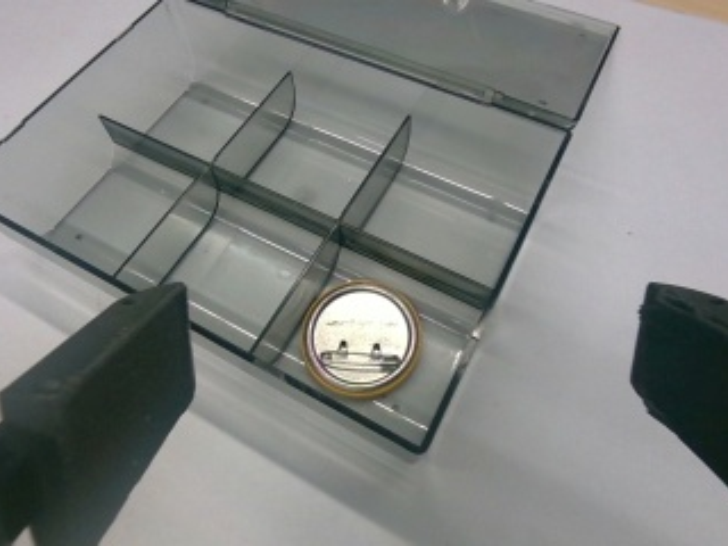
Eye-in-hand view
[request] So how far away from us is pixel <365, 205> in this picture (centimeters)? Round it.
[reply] 20
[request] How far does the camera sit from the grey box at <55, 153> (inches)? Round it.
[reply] 8
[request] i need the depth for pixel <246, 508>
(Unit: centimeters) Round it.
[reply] 16
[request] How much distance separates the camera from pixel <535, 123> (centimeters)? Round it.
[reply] 18
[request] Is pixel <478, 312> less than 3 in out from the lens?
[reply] nope
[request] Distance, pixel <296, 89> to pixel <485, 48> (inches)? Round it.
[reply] 4
